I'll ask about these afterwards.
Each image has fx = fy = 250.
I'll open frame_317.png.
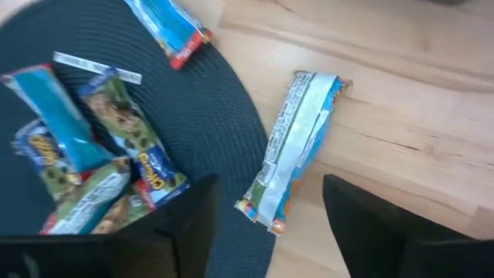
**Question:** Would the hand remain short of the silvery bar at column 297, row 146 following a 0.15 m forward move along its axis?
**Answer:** No.

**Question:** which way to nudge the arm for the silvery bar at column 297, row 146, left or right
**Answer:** Looks like right.

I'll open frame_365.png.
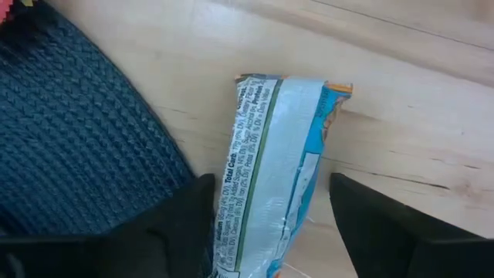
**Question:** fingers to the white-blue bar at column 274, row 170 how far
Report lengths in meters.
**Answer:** Looks like 0.025 m.

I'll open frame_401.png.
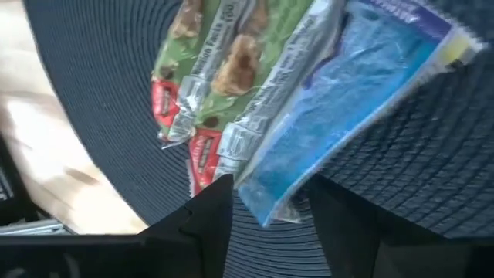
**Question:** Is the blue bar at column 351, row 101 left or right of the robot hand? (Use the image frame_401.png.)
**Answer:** Easy: right.

